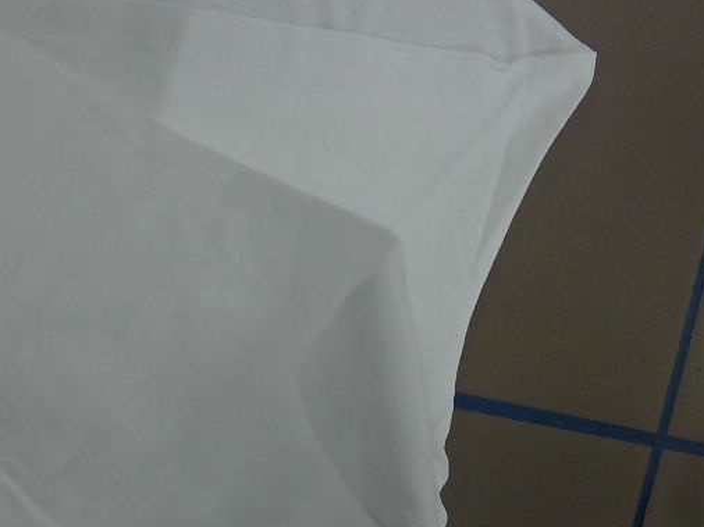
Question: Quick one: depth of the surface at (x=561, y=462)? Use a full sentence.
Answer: The distance between the lens and the surface at (x=561, y=462) is 422 mm.

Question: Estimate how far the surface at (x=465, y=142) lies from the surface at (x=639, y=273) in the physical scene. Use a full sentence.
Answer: From the surface at (x=639, y=273) to the surface at (x=465, y=142) it is 165 mm.

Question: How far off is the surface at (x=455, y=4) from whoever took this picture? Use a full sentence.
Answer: Seen from the camera, the surface at (x=455, y=4) lies at a depth of 360 mm.

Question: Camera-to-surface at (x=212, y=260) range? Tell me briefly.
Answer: The camera depth at the surface at (x=212, y=260) is 317 mm.

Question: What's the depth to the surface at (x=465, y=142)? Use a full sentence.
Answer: The camera's distance to the surface at (x=465, y=142) comes out to 368 mm.

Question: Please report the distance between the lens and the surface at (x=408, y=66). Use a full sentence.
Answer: The surface at (x=408, y=66) has a depth from the camera of 352 mm.

